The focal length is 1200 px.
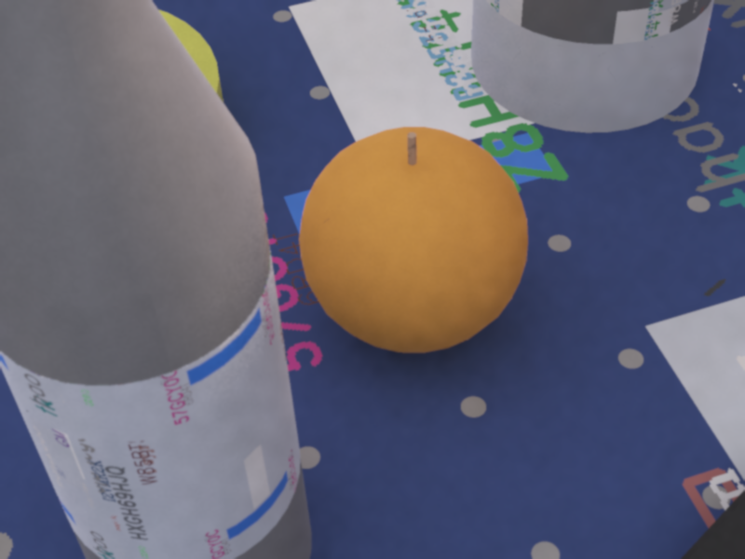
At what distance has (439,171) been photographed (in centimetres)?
33.7

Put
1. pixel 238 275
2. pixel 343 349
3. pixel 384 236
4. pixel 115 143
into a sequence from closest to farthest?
pixel 115 143 < pixel 238 275 < pixel 384 236 < pixel 343 349

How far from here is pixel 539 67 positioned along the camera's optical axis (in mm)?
424

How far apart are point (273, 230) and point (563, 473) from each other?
134mm

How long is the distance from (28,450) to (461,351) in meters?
0.13

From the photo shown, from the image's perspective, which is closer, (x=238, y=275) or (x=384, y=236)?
(x=238, y=275)

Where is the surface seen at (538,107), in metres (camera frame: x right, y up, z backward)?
(0.061, 0.063, -0.437)

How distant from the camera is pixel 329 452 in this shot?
350mm

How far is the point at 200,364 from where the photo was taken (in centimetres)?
23.0

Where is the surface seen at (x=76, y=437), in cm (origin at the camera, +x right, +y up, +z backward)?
(-6.0, -3.2, -24.1)

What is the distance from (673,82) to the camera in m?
0.43

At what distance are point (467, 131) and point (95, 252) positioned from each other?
0.26 metres

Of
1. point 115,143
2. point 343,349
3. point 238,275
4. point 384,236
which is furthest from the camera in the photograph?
point 343,349

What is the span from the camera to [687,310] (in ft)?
1.25

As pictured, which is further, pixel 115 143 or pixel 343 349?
pixel 343 349

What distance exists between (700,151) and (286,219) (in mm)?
151

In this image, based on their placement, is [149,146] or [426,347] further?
[426,347]

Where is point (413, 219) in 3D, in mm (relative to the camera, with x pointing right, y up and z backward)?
(11, 17, -329)

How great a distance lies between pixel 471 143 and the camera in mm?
356

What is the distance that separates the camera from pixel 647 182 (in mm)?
420

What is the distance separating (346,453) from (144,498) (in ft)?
0.34

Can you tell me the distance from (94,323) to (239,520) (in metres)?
0.08

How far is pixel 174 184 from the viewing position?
0.21 m
